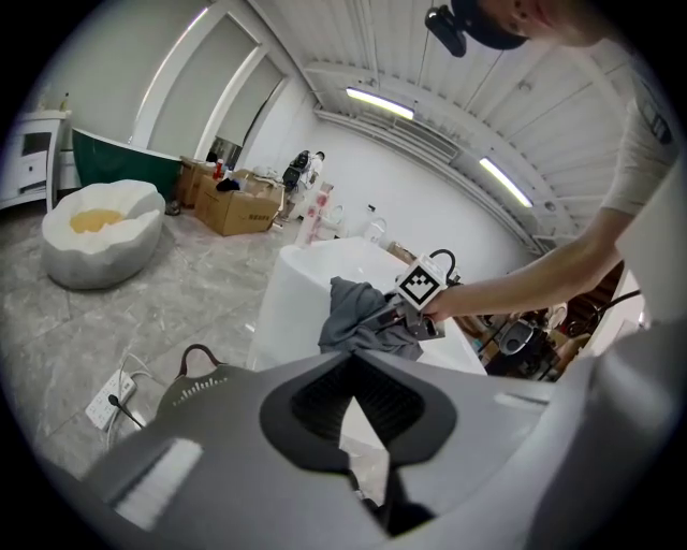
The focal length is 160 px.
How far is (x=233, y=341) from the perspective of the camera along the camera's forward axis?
630 mm

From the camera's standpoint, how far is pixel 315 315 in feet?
1.222

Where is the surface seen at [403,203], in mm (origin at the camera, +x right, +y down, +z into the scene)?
(1208, -1517, 3233)

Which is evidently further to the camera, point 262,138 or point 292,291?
point 262,138

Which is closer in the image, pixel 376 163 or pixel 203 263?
pixel 203 263

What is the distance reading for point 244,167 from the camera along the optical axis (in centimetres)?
220.7

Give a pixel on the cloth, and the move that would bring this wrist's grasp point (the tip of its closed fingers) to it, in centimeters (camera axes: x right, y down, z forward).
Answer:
(361, 316), offset (1.9, 3.0, 19.7)

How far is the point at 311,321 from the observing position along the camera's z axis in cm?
38.0

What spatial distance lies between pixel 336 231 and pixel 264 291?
2637 millimetres

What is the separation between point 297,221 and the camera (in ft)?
11.166

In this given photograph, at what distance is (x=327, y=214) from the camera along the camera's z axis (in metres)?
3.287

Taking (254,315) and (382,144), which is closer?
(254,315)

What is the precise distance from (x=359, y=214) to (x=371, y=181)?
0.791 m

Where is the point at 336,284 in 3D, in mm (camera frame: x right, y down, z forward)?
(-23, 23, 351)

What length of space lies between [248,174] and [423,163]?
3296mm

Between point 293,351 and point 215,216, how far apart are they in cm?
157.1

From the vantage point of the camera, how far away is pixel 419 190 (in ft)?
10.143

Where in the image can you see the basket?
[198,377]

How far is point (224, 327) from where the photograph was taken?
0.660m
